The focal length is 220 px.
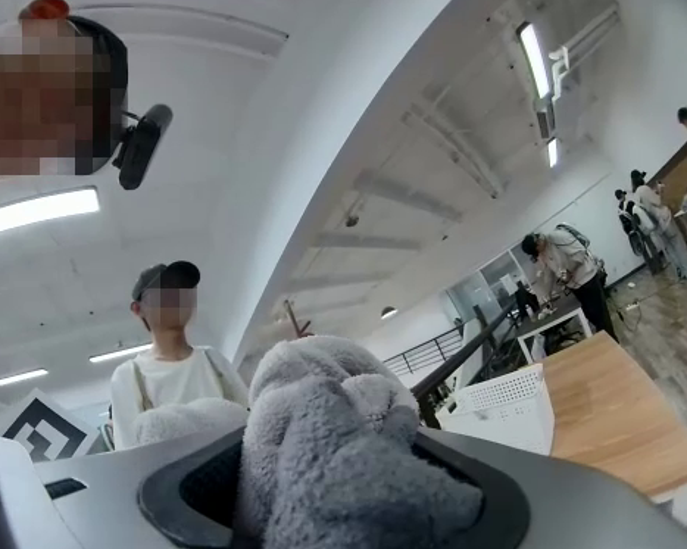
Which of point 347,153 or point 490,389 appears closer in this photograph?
point 490,389

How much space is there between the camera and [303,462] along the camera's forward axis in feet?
0.17

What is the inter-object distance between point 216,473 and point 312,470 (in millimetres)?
36

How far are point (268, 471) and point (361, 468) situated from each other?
1.30 inches

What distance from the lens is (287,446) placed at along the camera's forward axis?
0.06 m

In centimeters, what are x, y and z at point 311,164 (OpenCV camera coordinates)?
(-16.4, -59.1, 115.3)

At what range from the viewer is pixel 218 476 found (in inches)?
1.99

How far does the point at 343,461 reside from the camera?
0.172ft

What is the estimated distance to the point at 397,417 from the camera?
0.249 feet

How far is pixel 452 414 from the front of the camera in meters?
0.55

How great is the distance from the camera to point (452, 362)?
1171mm

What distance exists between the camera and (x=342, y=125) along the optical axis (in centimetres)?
96.3

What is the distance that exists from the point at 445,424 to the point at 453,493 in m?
0.70

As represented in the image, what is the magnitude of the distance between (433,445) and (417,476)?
0.068ft

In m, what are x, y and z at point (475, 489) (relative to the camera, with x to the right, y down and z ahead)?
(0.041, 0.060, 0.042)

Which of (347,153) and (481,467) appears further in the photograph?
(347,153)

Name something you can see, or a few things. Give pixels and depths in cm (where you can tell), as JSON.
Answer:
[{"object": "white perforated basket", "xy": [502, 396], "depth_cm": 52.0}, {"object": "wooden table", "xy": [618, 415]}]

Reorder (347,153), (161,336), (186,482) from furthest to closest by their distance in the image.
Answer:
(347,153) → (161,336) → (186,482)
